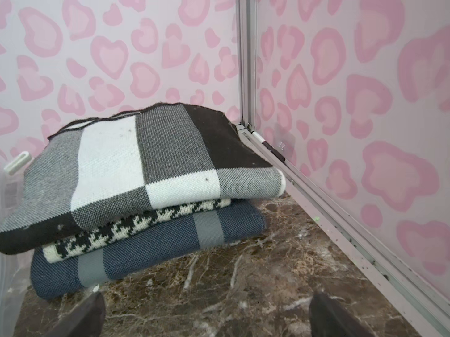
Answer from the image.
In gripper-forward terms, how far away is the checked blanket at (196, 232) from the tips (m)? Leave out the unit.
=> 0.143
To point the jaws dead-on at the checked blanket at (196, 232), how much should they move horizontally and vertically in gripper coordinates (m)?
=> 0.013 to the left, 0.074 down
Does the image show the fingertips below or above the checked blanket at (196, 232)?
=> below
